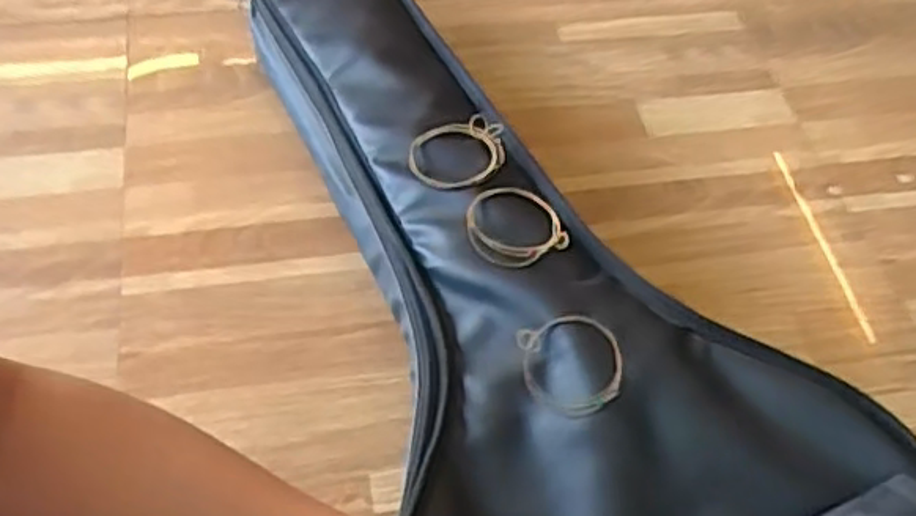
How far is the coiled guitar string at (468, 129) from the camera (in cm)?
64.2
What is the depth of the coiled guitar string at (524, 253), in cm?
60.0
